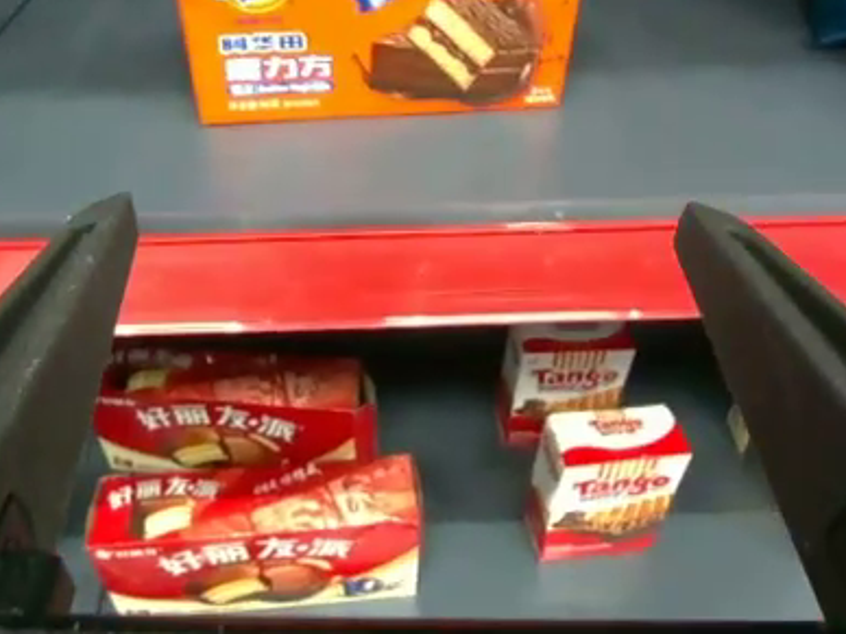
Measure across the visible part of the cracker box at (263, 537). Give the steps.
Physical span: about 22.5 cm
Endpoints: (90, 550), (419, 526)
Span in the image = sqrt((419 - 90)^2 + (550 - 526)^2) = 330 px
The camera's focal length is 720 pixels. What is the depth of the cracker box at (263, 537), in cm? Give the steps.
Depth = focal length * physical span / span in the image = 720 * 22.5 / 330 = 49.1 cm
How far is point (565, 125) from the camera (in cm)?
33.1
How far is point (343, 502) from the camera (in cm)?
49.9
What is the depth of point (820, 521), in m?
0.085
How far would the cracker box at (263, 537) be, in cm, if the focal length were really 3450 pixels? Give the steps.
Depth = focal length * physical span / span in the image = 3450 * 22.5 / 330 = 235.2 cm
